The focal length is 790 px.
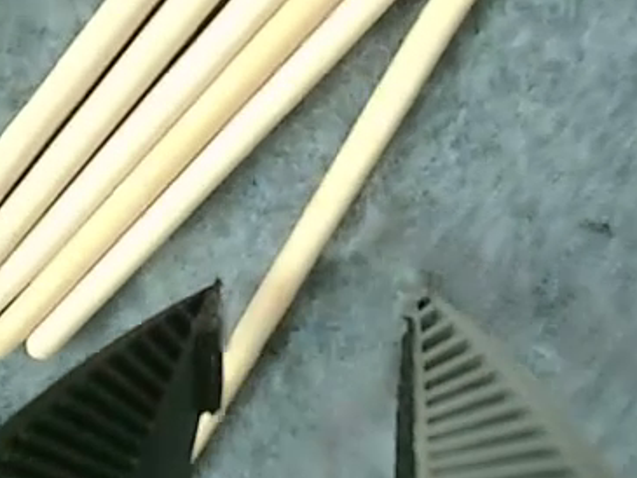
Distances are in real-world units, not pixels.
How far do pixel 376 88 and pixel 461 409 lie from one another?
0.158 ft

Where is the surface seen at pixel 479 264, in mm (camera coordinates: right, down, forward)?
(27, 4, 135)

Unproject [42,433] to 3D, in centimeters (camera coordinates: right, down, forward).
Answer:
(-3.3, 2.3, 9.4)

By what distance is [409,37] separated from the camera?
0.376ft

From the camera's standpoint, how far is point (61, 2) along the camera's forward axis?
4.32 inches

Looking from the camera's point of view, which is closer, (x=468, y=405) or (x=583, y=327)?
(x=468, y=405)

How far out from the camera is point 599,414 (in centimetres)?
15.0

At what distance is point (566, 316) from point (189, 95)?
2.95 inches

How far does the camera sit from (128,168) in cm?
11.9

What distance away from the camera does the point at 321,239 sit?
0.420ft

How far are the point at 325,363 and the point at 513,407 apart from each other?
0.05 m

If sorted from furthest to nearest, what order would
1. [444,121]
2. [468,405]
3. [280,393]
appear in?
[280,393], [444,121], [468,405]

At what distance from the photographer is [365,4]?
109mm

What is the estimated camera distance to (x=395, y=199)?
5.04 inches

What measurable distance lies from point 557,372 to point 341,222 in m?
0.05

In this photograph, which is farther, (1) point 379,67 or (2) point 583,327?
(2) point 583,327

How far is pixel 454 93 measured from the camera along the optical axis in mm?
120

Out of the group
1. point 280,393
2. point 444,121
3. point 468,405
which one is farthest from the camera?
point 280,393

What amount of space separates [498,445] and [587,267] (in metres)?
0.05

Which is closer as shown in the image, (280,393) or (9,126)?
(9,126)

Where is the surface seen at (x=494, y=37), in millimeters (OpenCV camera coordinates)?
(26, -30, 116)

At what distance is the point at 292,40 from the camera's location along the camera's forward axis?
11.0 centimetres

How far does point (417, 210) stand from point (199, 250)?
3.7 cm
